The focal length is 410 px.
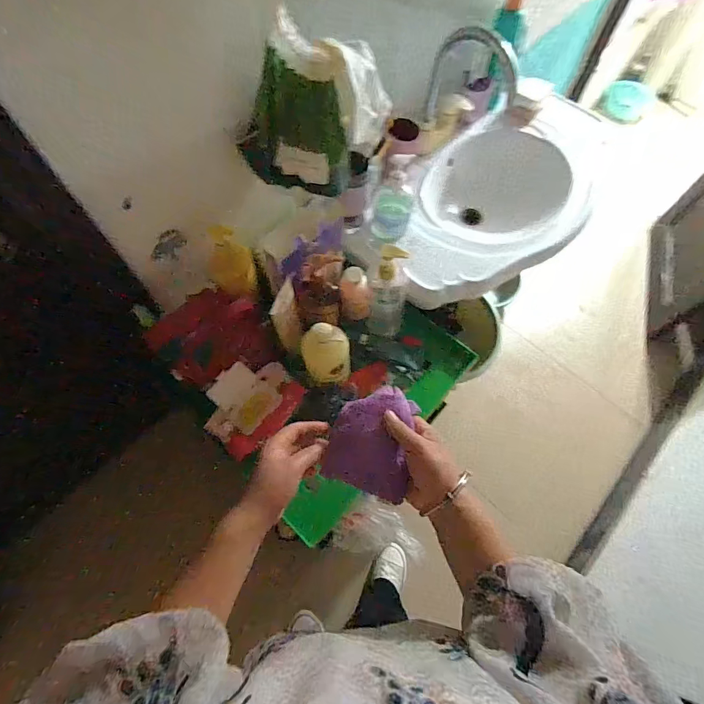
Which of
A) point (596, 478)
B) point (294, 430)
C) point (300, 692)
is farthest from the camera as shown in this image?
point (596, 478)

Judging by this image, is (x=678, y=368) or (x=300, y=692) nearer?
(x=300, y=692)

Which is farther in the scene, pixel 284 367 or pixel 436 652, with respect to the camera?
pixel 284 367

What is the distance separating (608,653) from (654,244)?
1868 millimetres

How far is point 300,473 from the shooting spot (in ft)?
1.496

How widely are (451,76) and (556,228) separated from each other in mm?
428

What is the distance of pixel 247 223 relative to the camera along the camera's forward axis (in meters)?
0.788

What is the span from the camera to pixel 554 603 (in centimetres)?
35.2

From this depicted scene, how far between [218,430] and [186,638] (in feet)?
1.420

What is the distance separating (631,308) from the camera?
1.647 metres

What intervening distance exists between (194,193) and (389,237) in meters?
0.405

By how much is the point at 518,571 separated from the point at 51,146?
69.7 centimetres

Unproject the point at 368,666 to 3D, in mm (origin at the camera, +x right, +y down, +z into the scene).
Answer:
(12, 226, 292)

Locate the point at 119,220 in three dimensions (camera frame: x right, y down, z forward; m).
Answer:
(-0.351, -0.199, 0.613)

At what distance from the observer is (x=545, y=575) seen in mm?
374

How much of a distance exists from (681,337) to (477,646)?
166.7cm

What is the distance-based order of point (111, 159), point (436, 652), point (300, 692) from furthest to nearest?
1. point (111, 159)
2. point (436, 652)
3. point (300, 692)

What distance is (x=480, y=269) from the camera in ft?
2.762

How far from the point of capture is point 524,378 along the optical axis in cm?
163.1

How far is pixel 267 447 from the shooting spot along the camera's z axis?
46.4cm

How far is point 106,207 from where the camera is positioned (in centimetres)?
59.7

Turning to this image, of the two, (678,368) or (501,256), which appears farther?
(678,368)

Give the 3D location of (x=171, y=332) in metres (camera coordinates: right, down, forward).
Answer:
(-0.327, -0.035, 0.732)
